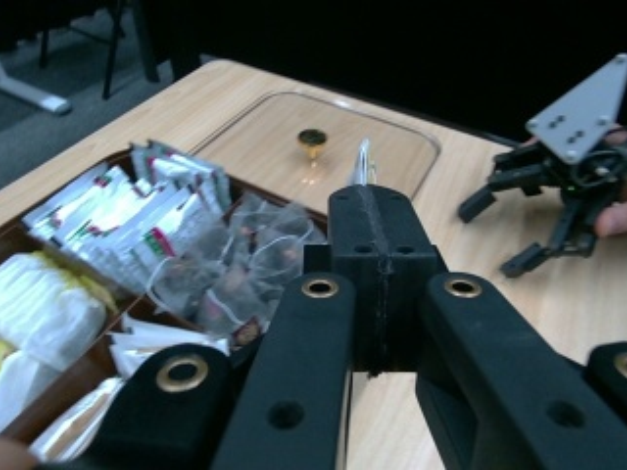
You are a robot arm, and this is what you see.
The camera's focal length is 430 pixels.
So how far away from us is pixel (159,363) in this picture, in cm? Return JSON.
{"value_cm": 6.3}

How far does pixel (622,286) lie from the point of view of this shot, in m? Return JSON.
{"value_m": 0.372}

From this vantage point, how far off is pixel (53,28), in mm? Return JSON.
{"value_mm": 2195}

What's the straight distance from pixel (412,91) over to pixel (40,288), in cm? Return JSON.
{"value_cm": 47.2}

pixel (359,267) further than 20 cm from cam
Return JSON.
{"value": false}

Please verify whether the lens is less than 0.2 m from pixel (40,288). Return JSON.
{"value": false}

